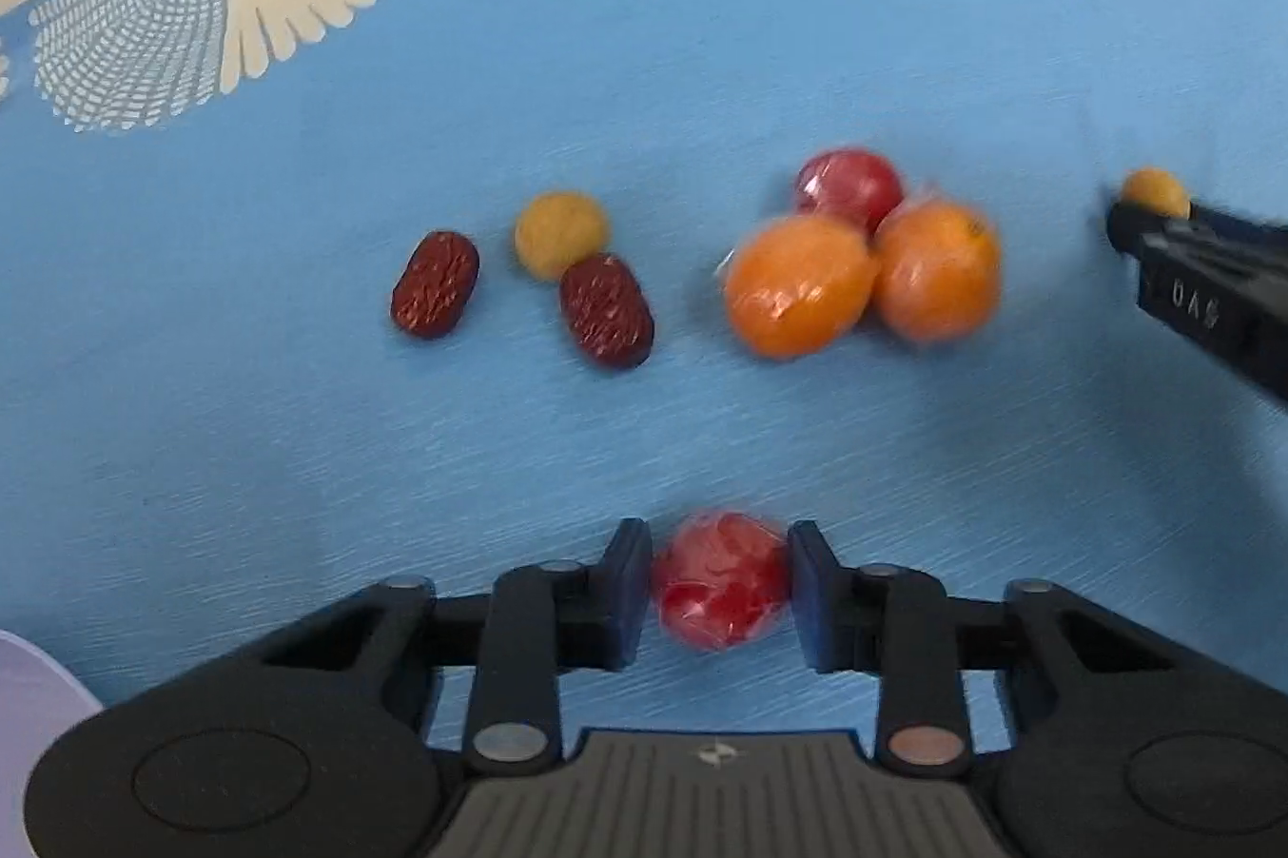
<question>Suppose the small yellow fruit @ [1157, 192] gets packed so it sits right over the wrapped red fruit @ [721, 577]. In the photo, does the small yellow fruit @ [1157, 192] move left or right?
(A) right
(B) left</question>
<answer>B</answer>
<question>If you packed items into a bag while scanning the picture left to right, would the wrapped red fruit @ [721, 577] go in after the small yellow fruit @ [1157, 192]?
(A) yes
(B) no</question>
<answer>B</answer>
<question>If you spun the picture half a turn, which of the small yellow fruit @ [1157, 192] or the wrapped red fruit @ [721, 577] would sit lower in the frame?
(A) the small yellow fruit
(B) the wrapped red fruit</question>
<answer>A</answer>
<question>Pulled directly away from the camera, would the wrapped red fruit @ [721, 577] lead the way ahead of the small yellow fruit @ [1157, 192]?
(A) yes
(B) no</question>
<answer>B</answer>
